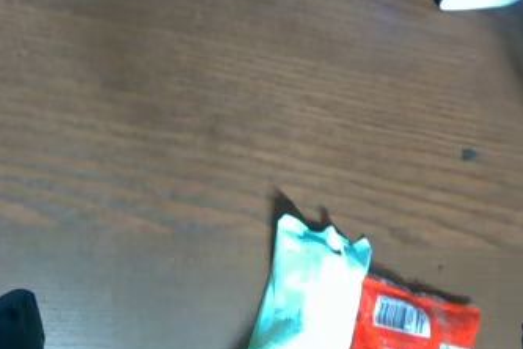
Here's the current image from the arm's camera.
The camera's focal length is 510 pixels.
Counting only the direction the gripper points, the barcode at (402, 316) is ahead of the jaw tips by 20.2 centimeters.
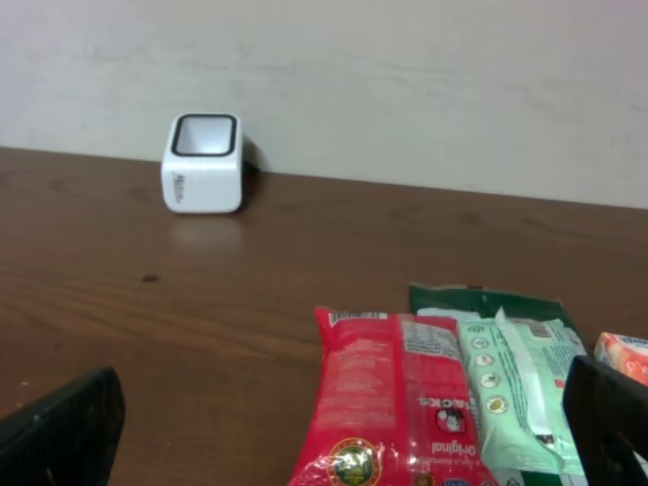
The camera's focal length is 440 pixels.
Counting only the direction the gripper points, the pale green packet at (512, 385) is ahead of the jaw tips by 13.8 centimeters.
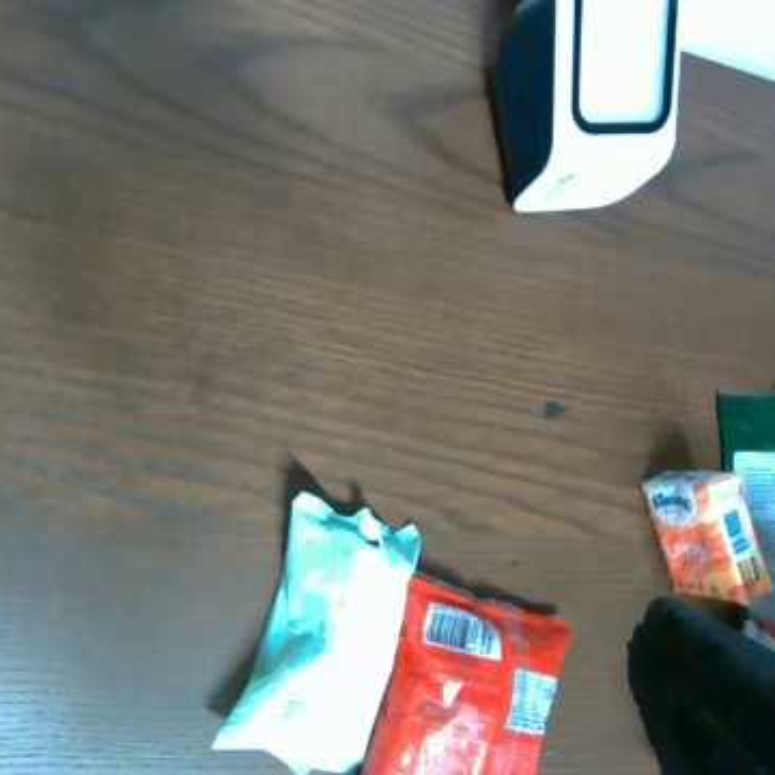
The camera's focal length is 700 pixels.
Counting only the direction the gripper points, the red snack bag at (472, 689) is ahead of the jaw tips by 18.1 centimeters.
